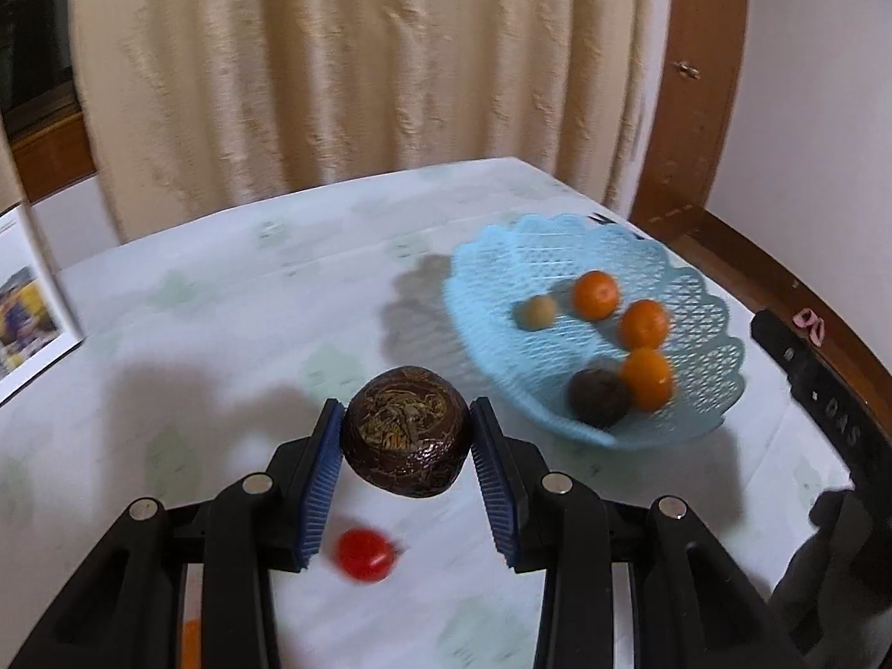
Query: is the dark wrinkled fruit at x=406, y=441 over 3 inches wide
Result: No.
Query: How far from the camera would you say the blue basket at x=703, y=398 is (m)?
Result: That's 0.195 meters.
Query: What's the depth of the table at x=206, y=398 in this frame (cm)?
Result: Maybe 23.7 centimeters.
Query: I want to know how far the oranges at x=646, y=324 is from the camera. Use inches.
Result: I'd say 9.7 inches.
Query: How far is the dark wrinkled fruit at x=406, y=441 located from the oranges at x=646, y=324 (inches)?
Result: Close to 8.9 inches.
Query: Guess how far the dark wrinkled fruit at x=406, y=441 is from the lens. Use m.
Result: That's 0.099 meters.
